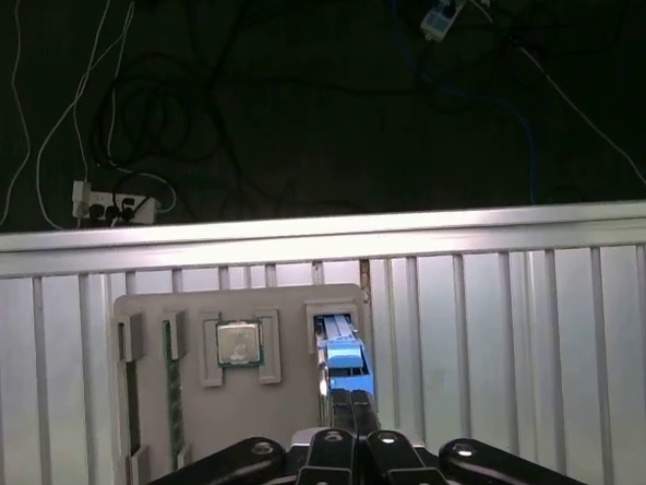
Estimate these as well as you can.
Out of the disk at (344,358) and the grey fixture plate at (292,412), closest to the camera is the disk.
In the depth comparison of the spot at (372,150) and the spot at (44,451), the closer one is the spot at (44,451).
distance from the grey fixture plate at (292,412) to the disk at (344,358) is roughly 17 centimeters
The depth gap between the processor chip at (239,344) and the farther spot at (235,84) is 86 centimeters.
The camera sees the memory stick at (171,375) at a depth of 33 centimeters.
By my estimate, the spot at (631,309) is 37 centimeters from the camera.
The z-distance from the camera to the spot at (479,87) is 121 centimeters.
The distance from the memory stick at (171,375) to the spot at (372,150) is 97 centimeters.
